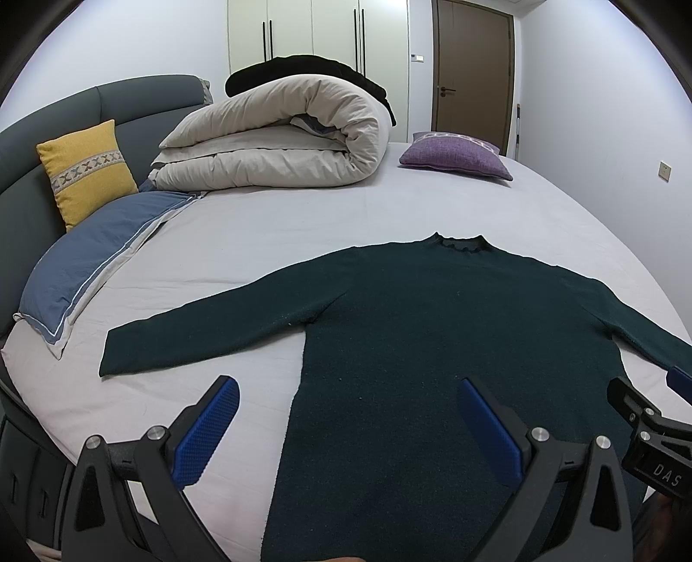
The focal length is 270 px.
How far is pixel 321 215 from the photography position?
54.9 centimetres

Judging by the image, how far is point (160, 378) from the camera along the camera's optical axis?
0.255 metres

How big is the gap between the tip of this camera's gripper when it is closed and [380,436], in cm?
12.3

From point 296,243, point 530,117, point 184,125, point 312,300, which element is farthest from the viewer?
point 530,117

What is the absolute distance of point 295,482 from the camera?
17.7 centimetres

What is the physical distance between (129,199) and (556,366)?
3.635 feet

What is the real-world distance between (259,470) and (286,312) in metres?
0.193

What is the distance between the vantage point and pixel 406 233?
479 mm

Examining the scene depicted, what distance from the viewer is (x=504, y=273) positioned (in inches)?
14.94

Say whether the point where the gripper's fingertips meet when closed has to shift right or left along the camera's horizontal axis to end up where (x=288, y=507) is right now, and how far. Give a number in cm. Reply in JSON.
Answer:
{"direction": "left", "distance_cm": 4.5}

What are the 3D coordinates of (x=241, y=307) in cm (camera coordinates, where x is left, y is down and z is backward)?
(13.9, 1.6, -33.7)

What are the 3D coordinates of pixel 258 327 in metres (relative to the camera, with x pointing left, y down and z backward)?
(0.105, 0.038, -0.309)

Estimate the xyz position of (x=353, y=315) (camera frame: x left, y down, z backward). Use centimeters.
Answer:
(-1.0, 2.4, -32.2)

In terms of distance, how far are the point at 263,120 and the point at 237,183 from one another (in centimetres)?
21.1

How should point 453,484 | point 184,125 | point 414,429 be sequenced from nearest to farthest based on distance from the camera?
point 453,484 < point 414,429 < point 184,125

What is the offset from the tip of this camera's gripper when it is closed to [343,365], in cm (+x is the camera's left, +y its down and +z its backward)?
(0.2, 3.8, -13.8)

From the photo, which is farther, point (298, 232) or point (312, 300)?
point (298, 232)

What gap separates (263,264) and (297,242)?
0.082 metres

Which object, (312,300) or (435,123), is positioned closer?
(312,300)

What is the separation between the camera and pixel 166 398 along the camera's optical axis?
237 millimetres

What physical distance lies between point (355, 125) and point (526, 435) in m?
0.698

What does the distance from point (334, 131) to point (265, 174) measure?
0.757ft

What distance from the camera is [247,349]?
29.3cm

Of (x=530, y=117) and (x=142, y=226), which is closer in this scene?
(x=142, y=226)

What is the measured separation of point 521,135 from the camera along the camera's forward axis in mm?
1947

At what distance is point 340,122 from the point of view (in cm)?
57.9

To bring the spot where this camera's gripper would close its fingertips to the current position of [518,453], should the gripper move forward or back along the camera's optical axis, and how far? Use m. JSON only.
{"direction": "back", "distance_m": 0.074}
